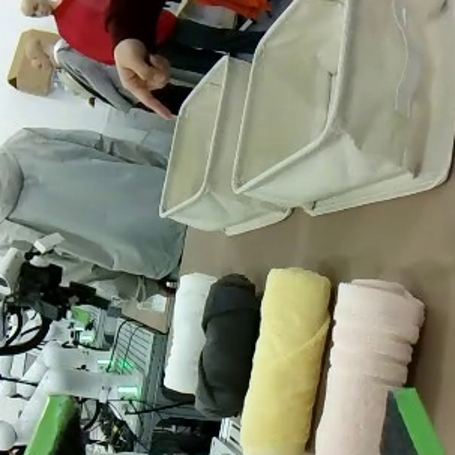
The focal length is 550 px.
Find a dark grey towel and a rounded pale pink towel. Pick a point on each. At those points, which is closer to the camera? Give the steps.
Dark grey towel: pixel (230, 319), depth: about 78.1 cm
Rounded pale pink towel: pixel (380, 319), depth: about 44.7 cm
Depths: 44.7 < 78.1
Closer to the camera: rounded pale pink towel
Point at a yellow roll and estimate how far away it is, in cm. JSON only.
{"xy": [293, 334], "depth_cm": 59.2}
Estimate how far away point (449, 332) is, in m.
0.442
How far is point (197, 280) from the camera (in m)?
0.945
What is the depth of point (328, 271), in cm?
65.4
